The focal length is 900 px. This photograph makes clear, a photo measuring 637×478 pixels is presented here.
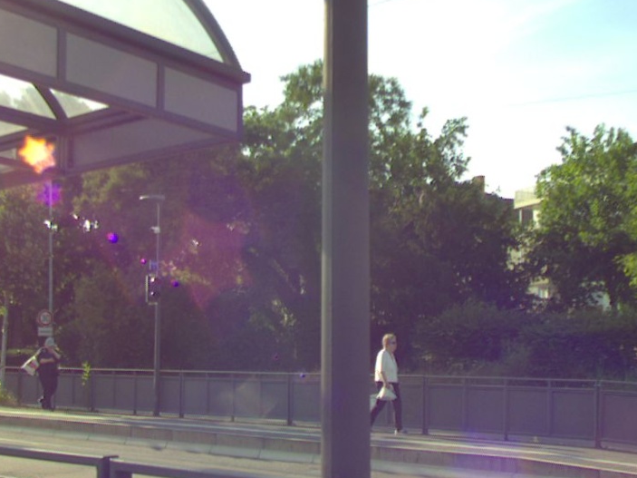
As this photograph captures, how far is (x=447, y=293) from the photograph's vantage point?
3299 centimetres

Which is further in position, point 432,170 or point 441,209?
point 432,170

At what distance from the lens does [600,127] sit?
34.0 meters

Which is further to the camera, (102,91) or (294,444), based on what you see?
(294,444)

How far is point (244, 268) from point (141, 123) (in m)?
26.3

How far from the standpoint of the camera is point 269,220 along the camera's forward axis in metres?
29.6

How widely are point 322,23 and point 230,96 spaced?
2496mm

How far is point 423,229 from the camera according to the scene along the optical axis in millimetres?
33313

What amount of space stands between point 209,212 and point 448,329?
8331 millimetres

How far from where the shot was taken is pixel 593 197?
32.8 m

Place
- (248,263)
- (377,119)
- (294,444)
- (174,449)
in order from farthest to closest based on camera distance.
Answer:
(248,263)
(174,449)
(294,444)
(377,119)

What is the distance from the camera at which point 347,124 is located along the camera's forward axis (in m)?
2.14

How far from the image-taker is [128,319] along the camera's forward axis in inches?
1213

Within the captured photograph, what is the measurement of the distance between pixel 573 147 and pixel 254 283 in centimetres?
1258

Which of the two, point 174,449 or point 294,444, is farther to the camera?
point 174,449

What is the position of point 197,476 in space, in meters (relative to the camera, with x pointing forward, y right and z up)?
(11.52, -1.60, -3.01)

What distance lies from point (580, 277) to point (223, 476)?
22331mm

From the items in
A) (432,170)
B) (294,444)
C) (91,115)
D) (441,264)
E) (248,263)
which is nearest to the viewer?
(91,115)

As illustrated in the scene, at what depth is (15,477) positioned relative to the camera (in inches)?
439

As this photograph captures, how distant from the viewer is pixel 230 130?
4.39 m

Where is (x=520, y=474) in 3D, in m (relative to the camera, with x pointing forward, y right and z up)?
(11.01, 2.43, -2.78)

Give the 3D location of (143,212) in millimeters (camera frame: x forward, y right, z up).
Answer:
(28589, -5608, 826)

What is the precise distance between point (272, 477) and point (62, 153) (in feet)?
23.7
